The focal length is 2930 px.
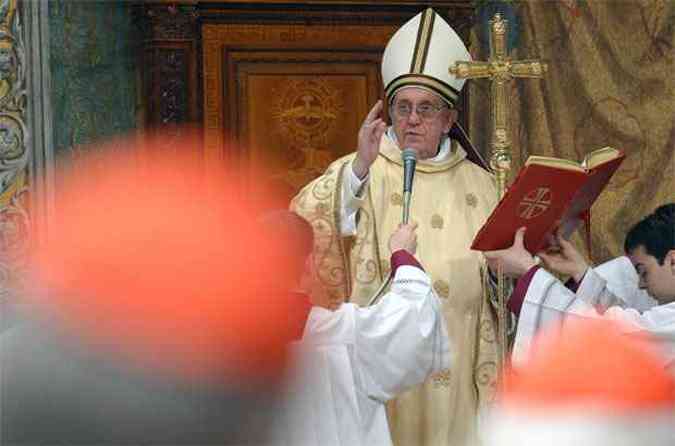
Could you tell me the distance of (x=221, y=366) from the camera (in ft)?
17.2

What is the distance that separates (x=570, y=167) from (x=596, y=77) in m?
6.95

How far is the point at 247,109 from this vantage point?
16.4m

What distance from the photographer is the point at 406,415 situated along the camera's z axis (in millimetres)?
11187

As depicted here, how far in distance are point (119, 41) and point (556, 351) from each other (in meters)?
9.44

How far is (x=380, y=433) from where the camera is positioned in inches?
376

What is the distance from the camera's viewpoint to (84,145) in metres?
14.8

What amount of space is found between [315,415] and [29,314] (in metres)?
4.32

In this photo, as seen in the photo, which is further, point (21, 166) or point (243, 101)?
point (243, 101)

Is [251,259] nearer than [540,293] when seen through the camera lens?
Yes

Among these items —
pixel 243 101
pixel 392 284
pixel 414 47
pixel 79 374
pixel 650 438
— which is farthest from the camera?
pixel 243 101

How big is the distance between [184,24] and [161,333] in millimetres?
11179

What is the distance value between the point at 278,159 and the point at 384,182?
501 cm

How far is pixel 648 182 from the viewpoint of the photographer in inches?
640

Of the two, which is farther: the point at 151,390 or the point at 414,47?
the point at 414,47

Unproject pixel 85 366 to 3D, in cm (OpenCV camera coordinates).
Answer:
(-40, 23, 464)

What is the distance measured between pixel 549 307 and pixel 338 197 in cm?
120

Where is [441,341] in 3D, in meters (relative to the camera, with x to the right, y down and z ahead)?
(0.34, 0.38, 9.45)

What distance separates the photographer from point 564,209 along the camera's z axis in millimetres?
10078

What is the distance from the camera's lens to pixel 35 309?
4.67 metres

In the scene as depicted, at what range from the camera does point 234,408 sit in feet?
17.1

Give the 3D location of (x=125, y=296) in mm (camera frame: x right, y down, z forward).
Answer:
(-344, 119, 4742)

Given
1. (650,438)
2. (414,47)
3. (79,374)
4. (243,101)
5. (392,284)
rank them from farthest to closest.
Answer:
(243,101) → (414,47) → (392,284) → (650,438) → (79,374)
